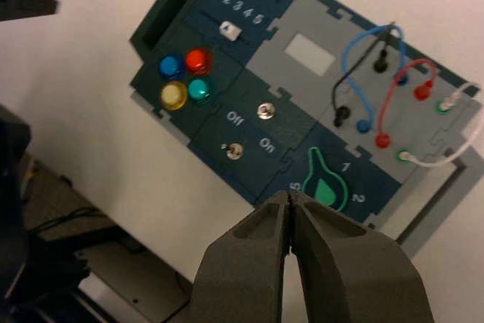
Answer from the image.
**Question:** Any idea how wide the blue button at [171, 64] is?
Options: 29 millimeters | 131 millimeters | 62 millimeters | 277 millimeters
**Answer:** 29 millimeters

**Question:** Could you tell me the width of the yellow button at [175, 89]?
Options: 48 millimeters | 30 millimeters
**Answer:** 30 millimeters

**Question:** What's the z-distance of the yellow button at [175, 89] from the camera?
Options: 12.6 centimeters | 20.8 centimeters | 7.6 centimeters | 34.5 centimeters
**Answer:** 34.5 centimeters

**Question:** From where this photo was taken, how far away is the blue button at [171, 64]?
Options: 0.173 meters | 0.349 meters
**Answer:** 0.349 meters

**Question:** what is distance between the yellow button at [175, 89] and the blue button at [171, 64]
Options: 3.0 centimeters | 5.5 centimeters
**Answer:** 3.0 centimeters

